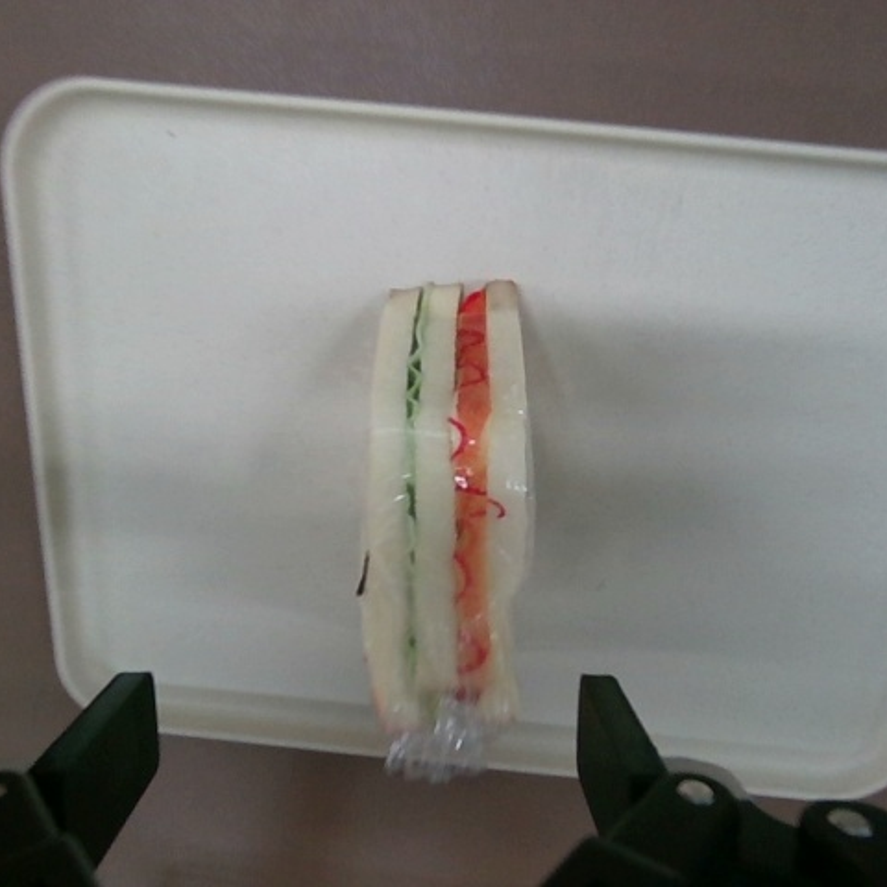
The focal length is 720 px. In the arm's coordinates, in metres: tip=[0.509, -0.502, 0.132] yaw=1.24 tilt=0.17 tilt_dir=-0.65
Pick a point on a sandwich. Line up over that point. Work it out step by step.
Sandwich: pixel (446, 510)
Where the gripper would land: (392, 583)
Error right in the picture ≈ 0.015 m
Error up in the picture ≈ 0.017 m
Picture right, in the arm's axes = (cos(yaw), sin(yaw)) = (cos(1.24), sin(1.24)) = (0.325, 0.946)
Picture up, in the arm's axes = (-sin(yaw), cos(yaw)) = (-0.946, 0.325)
Move = error right × picture right + error up × picture up = 0.015 × (0.325, 0.946) + 0.017 × (-0.946, 0.325) = (-0.011, 0.020) m
New position = tip + move = (0.509, -0.502) + (-0.011, 0.020) = (0.498, -0.482) m
Distance to move = √((-0.011)² + 0.020²) = 0.023 m
Already lined up (within 0.02 m)? 0.023 ≥ 0.02, so no
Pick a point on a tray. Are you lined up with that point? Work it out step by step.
Tray: pixel (198, 278)
Where the gripper would land: (392, 583)
Error right in the picture ≈ -0.077 m
Error up in the picture ≈ 0.079 m
Picture right, in the arm's axes = (cos(yaw), sin(yaw)) = (cos(1.24), sin(1.24)) = (0.325, 0.946)
Picture up, in the arm's axes = (-sin(yaw), cos(yaw)) = (-0.946, 0.325)
Move = error right × picture right + error up × picture up = -0.077 × (0.325, 0.946) + 0.079 × (-0.946, 0.325) = (-0.100, -0.047) m
New position = tip + move = (0.509, -0.502) + (-0.100, -0.047) = (0.409, -0.549) m
Distance to move = √((-0.100)² + (-0.047)²) = 0.110 m
Lined up (within 0.02 m)? 0.110 ≥ 0.02, so no
